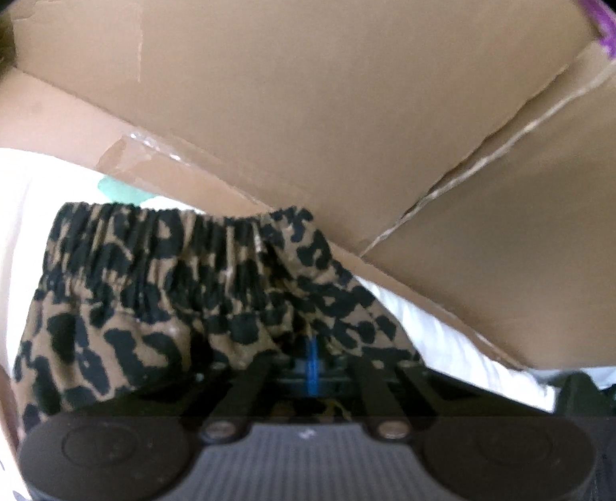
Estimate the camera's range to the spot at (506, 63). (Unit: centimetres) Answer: Roughly 11 cm.
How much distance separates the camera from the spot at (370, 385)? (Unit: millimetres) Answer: About 79 mm.
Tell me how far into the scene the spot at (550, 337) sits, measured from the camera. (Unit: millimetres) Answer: Around 193 mm.
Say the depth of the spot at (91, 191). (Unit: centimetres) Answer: Roughly 12 cm.
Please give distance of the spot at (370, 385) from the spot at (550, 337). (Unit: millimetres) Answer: Best guess: 243 mm.
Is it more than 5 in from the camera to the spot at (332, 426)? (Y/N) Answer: N.
